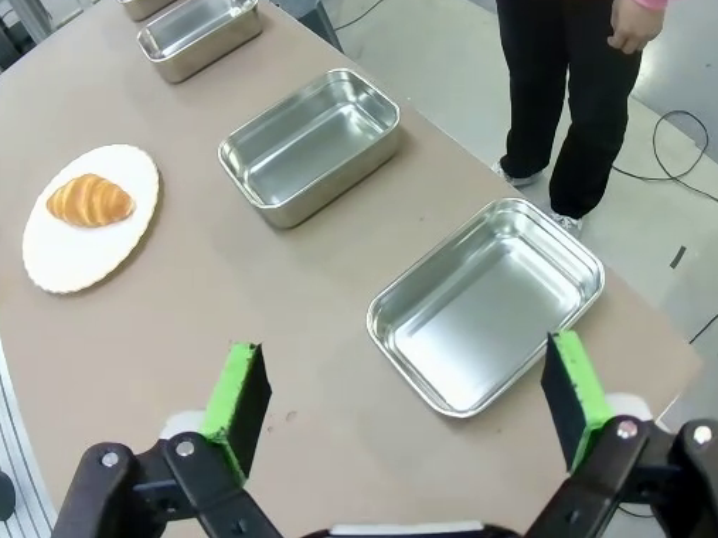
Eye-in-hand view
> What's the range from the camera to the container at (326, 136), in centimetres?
59.6
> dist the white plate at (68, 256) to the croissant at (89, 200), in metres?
0.078
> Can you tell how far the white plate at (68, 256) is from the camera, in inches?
21.9
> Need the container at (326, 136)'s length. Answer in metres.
0.190
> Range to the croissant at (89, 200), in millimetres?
560
